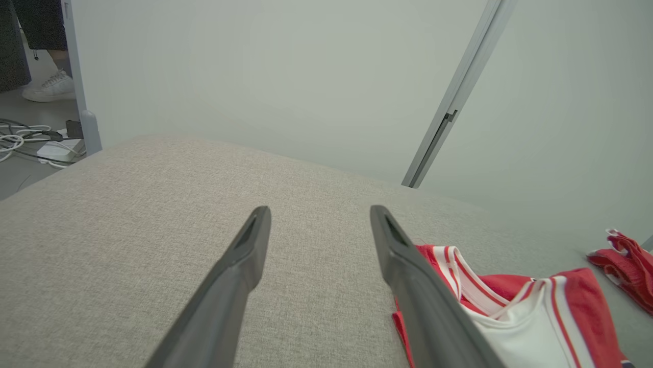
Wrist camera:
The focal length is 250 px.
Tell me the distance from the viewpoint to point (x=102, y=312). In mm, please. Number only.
166
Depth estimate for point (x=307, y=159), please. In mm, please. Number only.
759
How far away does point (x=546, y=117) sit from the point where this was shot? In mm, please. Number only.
696
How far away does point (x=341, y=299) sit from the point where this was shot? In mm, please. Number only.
220
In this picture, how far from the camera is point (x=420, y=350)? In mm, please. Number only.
61
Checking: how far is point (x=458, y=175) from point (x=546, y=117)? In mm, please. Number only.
282
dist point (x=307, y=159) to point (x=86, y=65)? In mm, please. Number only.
638
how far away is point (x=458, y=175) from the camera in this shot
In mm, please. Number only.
796
